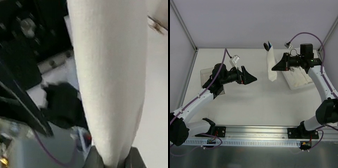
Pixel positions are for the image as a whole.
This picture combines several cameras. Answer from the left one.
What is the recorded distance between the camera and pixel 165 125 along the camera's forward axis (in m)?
0.51

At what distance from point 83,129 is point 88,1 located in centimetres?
66.0

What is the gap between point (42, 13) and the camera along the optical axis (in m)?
0.28

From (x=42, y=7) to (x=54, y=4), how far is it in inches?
0.49

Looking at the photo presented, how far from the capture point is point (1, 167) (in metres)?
1.26

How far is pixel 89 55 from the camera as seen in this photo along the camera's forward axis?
102mm

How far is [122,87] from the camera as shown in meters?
0.10

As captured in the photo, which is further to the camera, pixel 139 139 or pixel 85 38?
pixel 139 139

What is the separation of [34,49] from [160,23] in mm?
383

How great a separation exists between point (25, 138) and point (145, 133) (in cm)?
56.0

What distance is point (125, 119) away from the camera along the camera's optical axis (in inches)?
4.37

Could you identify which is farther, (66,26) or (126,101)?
(66,26)

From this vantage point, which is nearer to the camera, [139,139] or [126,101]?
[126,101]

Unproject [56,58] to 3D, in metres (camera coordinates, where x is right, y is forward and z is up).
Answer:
(-0.027, 0.308, 0.026)

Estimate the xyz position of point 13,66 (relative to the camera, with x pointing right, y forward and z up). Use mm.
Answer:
(-64, 279, 15)

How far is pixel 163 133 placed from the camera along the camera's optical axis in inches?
19.90

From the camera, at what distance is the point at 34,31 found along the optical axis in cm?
28.8
